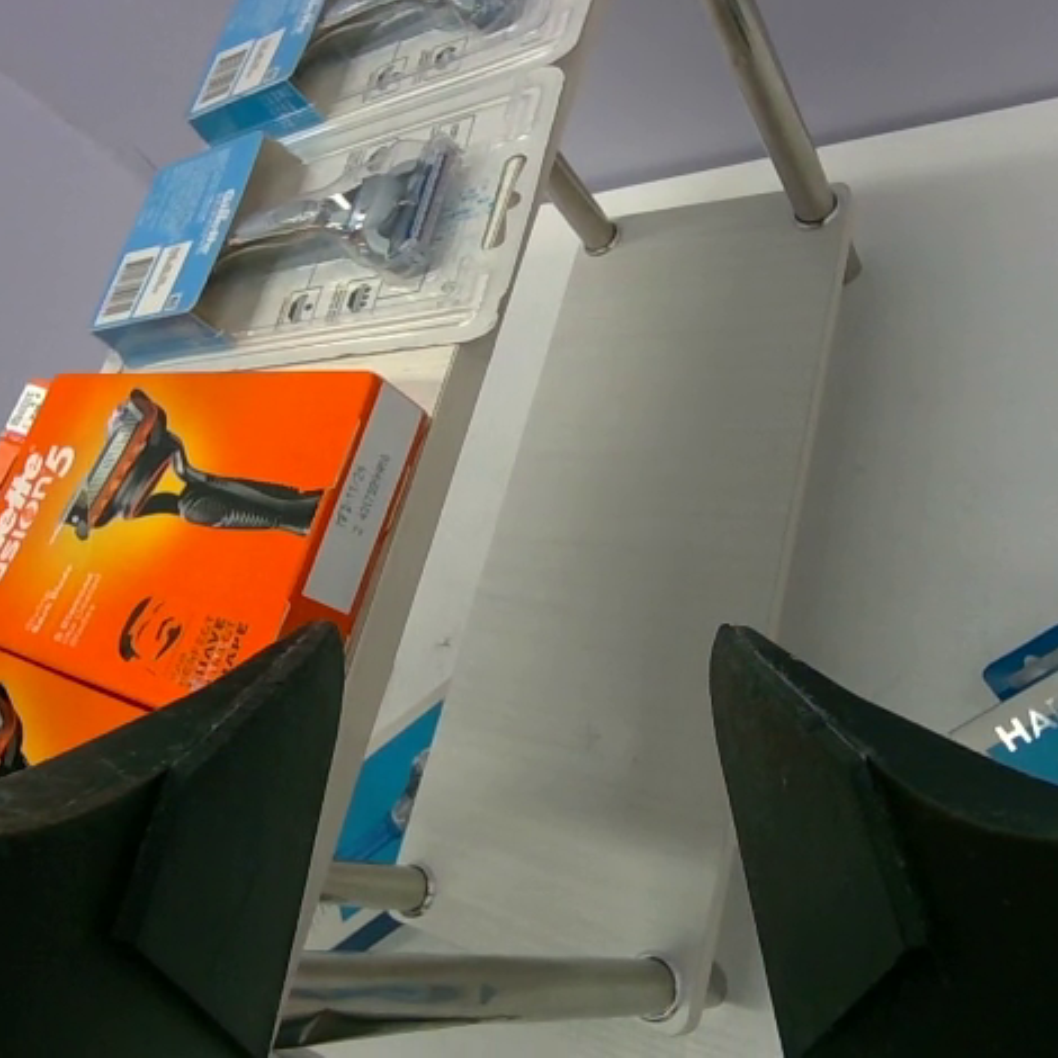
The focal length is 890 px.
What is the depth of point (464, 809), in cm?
52.8
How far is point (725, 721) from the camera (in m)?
0.133
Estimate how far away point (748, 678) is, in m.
0.120
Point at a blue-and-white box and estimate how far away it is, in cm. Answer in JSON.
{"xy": [248, 91], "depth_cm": 35.4}
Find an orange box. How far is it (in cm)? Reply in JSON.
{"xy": [174, 518], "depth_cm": 25.8}
